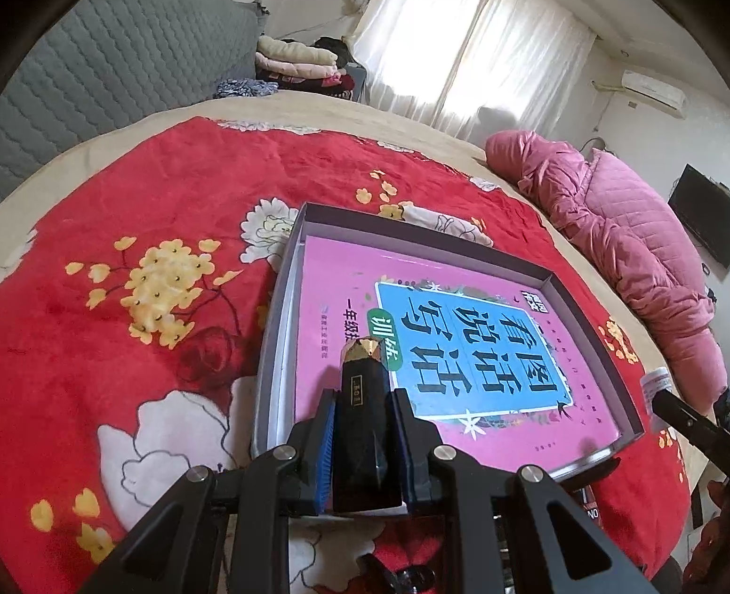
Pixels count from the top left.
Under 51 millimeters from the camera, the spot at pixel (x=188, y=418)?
no
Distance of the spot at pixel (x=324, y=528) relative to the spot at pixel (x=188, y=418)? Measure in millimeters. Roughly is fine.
79 millimeters
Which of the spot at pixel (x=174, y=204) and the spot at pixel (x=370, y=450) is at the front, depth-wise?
the spot at pixel (x=370, y=450)
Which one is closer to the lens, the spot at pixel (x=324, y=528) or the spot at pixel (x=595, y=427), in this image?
the spot at pixel (x=324, y=528)
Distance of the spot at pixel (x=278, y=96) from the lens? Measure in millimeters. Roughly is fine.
1018 millimeters
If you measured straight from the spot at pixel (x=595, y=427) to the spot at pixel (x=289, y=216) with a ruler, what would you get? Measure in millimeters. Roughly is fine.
341 millimeters
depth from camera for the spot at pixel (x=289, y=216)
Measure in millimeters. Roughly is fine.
259 millimeters
